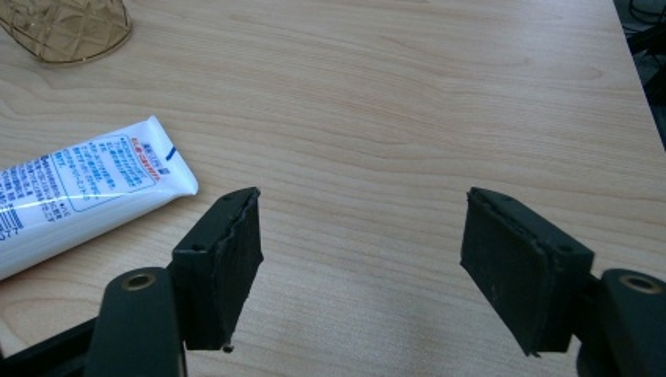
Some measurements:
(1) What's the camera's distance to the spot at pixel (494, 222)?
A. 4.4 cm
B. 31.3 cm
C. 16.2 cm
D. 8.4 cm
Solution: D.
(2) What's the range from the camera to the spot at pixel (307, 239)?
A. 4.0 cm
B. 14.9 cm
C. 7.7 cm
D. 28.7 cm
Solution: B.
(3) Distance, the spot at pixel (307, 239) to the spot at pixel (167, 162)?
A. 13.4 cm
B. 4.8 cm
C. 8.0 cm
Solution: C.
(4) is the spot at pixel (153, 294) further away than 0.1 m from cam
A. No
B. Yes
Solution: A.
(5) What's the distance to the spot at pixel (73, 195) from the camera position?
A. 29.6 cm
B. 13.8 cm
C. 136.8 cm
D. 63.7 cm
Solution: B.
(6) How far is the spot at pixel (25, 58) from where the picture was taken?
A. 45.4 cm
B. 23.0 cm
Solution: B.
